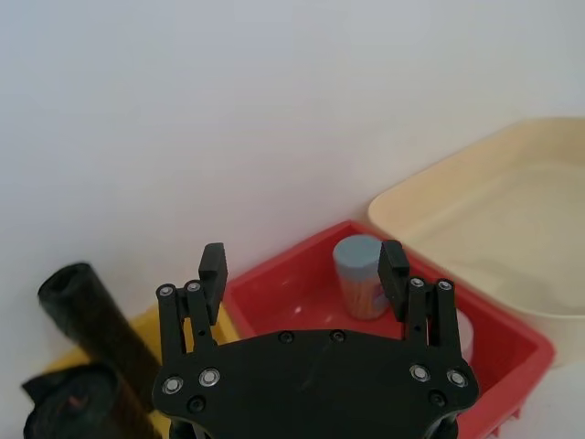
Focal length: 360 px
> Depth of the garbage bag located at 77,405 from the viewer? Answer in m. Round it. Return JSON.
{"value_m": 0.18}
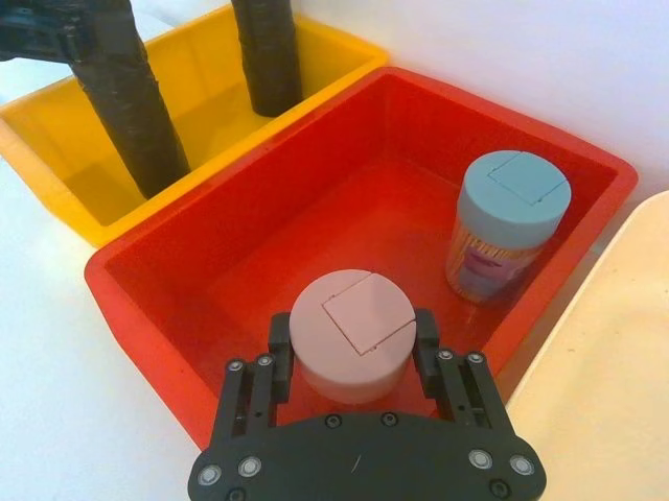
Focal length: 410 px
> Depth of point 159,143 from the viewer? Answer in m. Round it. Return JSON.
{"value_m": 0.28}
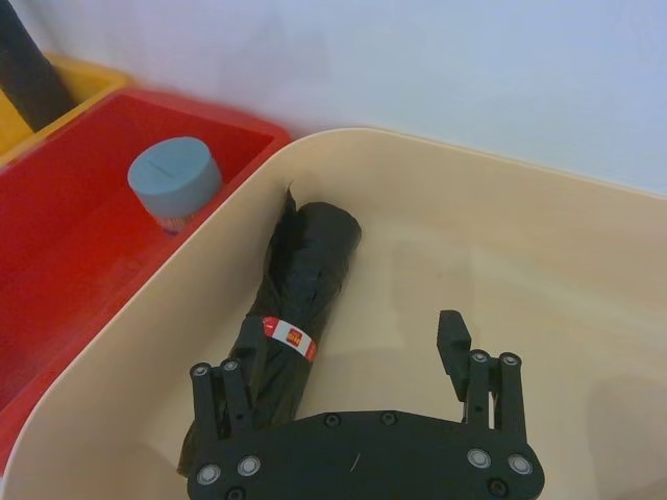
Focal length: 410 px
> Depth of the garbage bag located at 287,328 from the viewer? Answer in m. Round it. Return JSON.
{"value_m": 0.21}
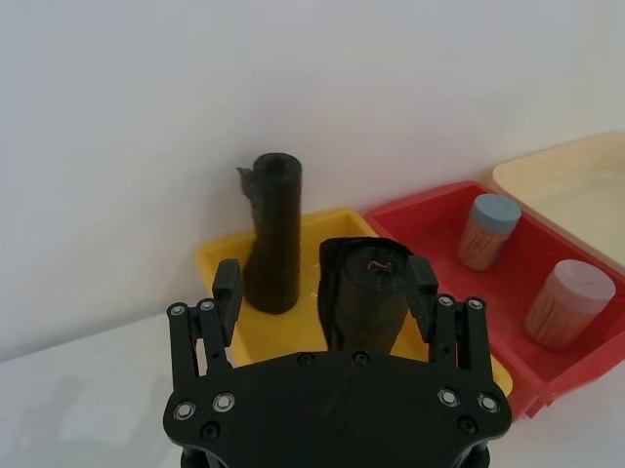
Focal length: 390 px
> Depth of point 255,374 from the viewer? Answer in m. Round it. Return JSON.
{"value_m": 0.13}
